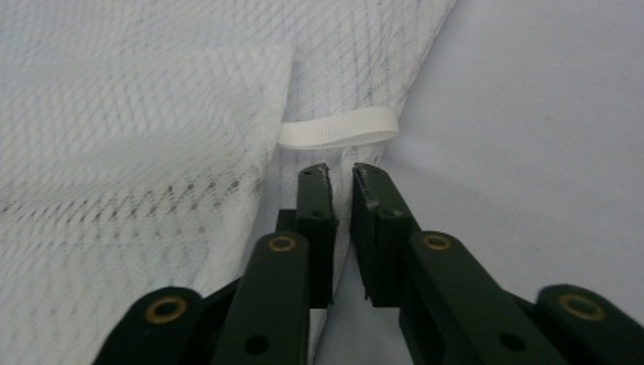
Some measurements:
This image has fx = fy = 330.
At full length, the short white strap at column 365, row 125 measures close to 3.9 cm.
From where the picture was taken, the short white strap at column 365, row 125 is about 10.4 cm away.
